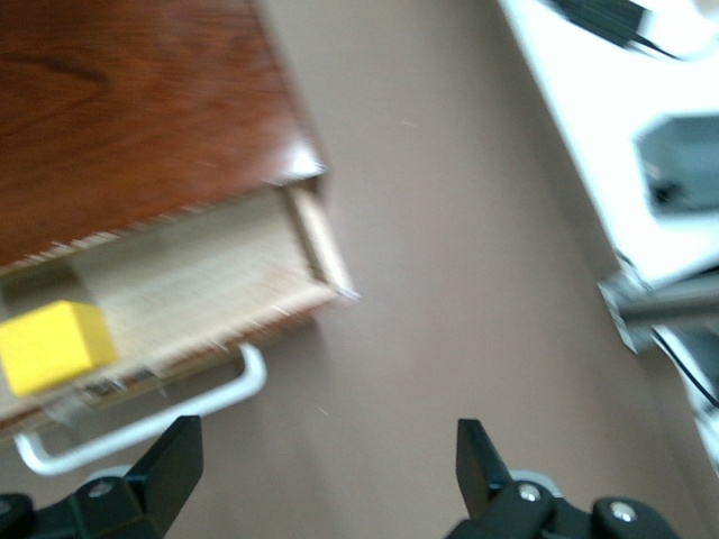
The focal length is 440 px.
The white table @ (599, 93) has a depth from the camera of 56 centimetres.
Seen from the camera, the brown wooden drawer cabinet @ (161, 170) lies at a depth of 28 centimetres.
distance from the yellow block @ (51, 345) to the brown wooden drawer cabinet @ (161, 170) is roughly 14 centimetres
